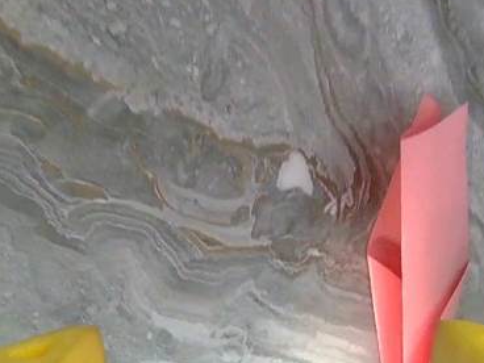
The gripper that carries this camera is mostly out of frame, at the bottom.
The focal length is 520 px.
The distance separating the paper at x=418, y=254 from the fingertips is 18.2 cm.
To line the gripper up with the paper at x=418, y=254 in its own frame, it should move 7.7 cm right and 8.3 cm down.
